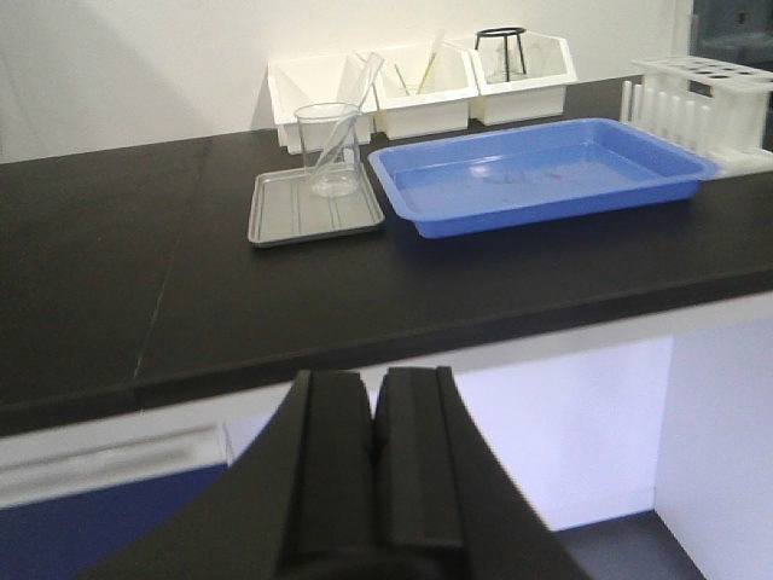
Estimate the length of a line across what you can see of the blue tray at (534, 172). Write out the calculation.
Actual span ≈ 32.7 cm
Edge pixels: (388, 196), (684, 149)
Apparent span = √((684 − 388)² + (196 − 149)²) = 300 px
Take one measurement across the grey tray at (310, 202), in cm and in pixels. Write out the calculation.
Actual span ≈ 14.5 cm
Edge pixels: (250, 212), (372, 193)
Apparent span = √((372 − 250)² + (212 − 193)²) = 123 px
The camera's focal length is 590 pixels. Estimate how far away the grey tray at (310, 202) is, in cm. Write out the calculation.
Depth = focal length × actual span ÷ apparent span = 590 × 14.5 ÷ 123 = 69.6 cm
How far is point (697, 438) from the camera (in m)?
0.966
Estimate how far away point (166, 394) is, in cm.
43.2
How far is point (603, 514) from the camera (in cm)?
113.7
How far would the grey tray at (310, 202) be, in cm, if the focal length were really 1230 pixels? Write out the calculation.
Depth = focal length × actual span ÷ apparent span = 1230 × 14.5 ÷ 123 = 145.0 cm
